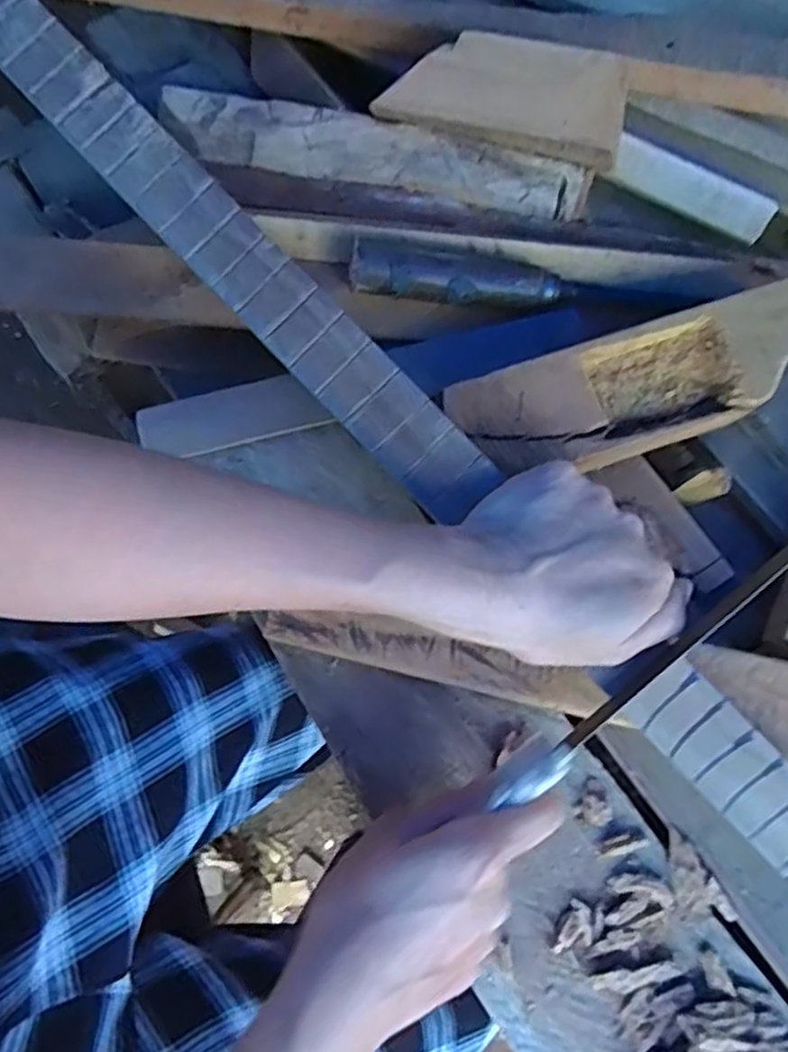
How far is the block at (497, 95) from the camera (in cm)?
42.8
